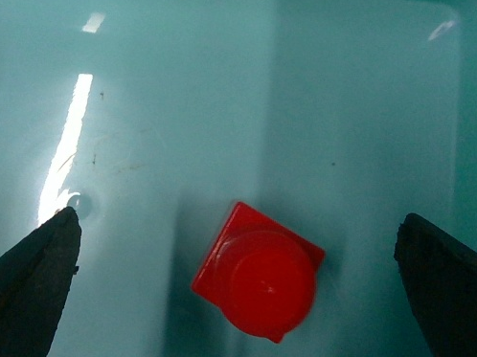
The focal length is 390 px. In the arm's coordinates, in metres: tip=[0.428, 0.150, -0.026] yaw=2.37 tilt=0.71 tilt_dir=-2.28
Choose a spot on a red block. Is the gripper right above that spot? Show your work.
Red block: pixel (258, 284)
Going straight down, the gripper lands at: (231, 220)
Gap right in the picture ≈ 0.007 m
Gap up in the picture ≈ -0.016 m
Picture right, in the arm's axes = (cos(yaw), sin(yaw)) = (cos(2.37), sin(2.37)) = (-0.717, 0.697)
Picture up, in the arm's axes = (-sin(yaw), cos(yaw)) = (-0.697, -0.717)
Move = gap right · picture right + gap up · picture up = 0.007 · (-0.717, 0.697) + (-0.016) · (-0.697, -0.717) = (0.006, 0.016) m
Target = tip + move = (0.428, 0.150) + (0.006, 0.016) = (0.434, 0.166) m
Distance to move = √(0.006² + 0.016²) = 0.017 m
Lined up (within 0.02 m)? 0.017 < 0.02, so yes
